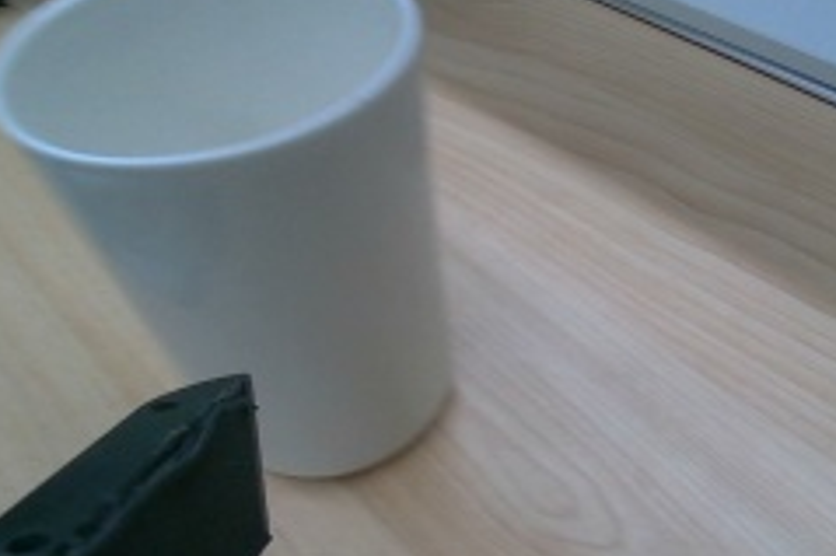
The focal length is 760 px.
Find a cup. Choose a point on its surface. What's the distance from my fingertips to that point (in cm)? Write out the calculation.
Where the fingertips would meet: pixel (594, 390), depth ~ 11.2 cm
Cup: pixel (204, 89), depth ~ 16.7 cm
Ahead = object depth - fingertip depth = 16.7 - 11.2 = 5.5 cm
Right of the fingertips ~ -8.2 cm
Down from the fingertips ~ -6.3 cm
Distance = sqrt(ahead**2 + right**2 + down**2) = sqrt(5.5**2 + (-8.2)**2 + (-6.3)**2) = 11.7 cm
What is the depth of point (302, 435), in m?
0.176
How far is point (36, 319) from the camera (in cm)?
22.9
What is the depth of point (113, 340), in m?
0.223
